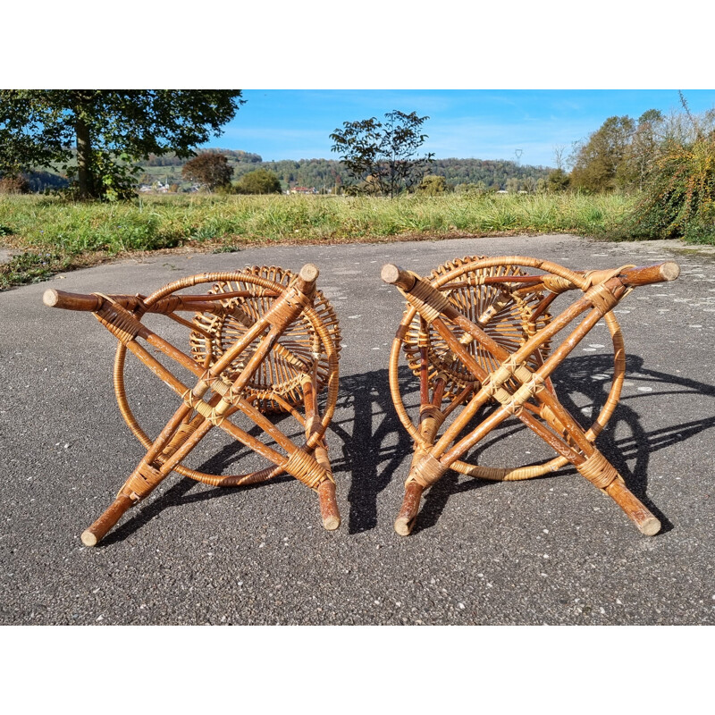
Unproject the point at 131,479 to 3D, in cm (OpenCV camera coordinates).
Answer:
(-84, 45, 208)

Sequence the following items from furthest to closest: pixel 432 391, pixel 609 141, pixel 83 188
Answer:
1. pixel 609 141
2. pixel 83 188
3. pixel 432 391

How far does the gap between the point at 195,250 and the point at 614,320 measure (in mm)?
7552

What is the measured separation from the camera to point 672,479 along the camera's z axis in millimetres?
2275

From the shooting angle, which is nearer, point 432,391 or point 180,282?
point 180,282

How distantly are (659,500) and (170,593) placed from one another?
177 centimetres

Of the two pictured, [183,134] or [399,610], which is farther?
[183,134]

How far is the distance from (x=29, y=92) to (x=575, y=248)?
48.0ft

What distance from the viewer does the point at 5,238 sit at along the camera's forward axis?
374 inches

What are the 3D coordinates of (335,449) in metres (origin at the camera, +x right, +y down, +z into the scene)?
(-0.10, 0.43, 2.66)

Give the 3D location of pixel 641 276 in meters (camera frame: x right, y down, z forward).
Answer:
(0.88, -0.25, 1.74)

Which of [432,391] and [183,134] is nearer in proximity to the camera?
[432,391]

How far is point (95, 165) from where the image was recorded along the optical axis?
15789 mm

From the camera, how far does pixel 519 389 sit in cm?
190

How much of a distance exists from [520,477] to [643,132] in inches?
561

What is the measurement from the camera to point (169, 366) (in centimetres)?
393

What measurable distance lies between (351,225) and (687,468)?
8.27 meters

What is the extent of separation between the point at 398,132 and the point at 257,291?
1717 centimetres

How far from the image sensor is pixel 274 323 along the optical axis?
6.31 ft

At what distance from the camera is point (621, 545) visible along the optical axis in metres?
1.88

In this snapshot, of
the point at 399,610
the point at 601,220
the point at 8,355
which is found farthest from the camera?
the point at 601,220

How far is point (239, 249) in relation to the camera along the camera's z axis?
8.81 metres

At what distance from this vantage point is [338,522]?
186cm
